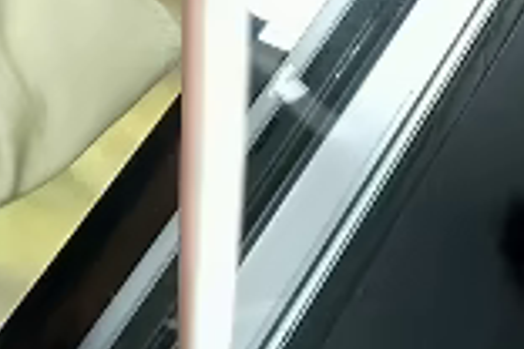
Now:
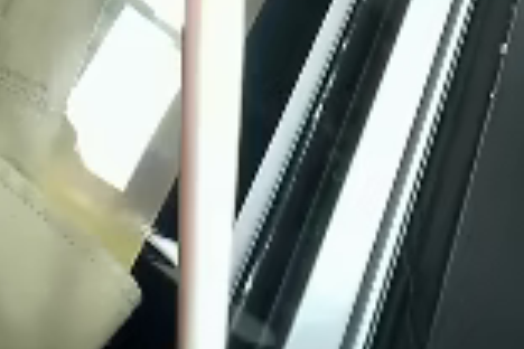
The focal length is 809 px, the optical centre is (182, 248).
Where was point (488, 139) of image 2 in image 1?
out of view
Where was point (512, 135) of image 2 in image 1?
out of view
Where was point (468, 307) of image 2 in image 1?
out of view
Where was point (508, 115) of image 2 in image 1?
out of view
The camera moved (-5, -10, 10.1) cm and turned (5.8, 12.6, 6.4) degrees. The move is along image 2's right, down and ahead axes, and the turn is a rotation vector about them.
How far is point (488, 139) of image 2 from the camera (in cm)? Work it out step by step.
Match in image 1: out of view, so can't triangulate
Depth by eye: about 38.5 cm
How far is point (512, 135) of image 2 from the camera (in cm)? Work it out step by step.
Match in image 1: out of view, so can't triangulate
Depth by eye: about 39.3 cm
